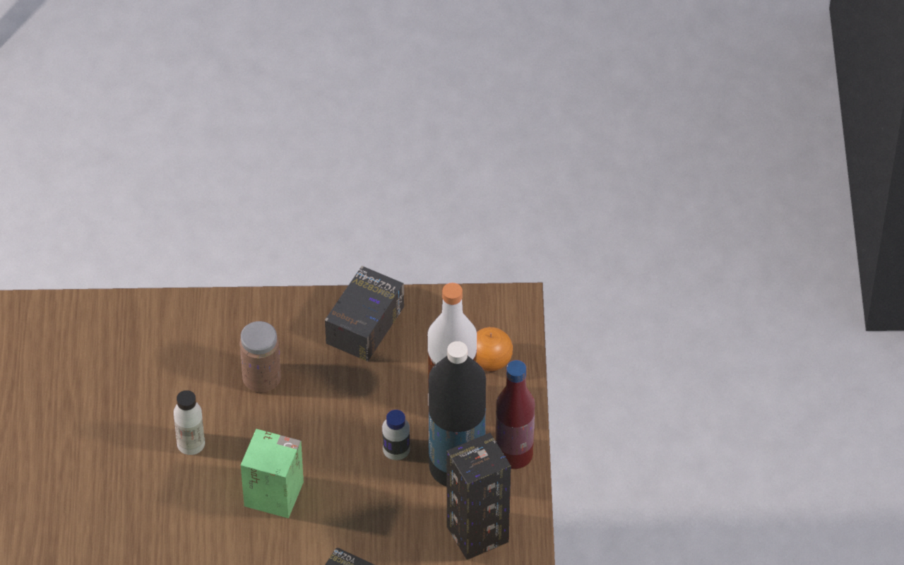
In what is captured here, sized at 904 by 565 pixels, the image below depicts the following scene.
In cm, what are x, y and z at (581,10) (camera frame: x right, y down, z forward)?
(26.7, -56.0, 700.8)

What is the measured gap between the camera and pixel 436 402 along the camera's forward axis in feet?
16.970

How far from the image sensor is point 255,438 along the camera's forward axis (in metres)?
5.251

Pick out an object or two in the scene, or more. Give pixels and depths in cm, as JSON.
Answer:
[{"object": "jar", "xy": [260, 357], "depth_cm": 536.4}]

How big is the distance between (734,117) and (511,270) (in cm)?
59.4

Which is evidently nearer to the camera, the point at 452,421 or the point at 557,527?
the point at 452,421

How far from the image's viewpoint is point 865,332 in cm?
651.3

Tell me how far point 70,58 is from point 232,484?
5.965 feet

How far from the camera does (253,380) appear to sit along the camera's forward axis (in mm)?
5415

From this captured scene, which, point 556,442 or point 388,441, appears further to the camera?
point 556,442

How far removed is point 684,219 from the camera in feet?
21.908

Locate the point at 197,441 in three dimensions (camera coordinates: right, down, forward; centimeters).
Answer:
(-40.0, 24.9, 534.9)

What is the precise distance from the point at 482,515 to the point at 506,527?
7.6cm

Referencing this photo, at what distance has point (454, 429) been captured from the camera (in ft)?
17.078

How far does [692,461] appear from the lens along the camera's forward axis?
249.34 inches

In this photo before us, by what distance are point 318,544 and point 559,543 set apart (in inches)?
40.82

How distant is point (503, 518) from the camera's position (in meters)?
5.213

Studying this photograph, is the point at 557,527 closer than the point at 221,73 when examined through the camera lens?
Yes
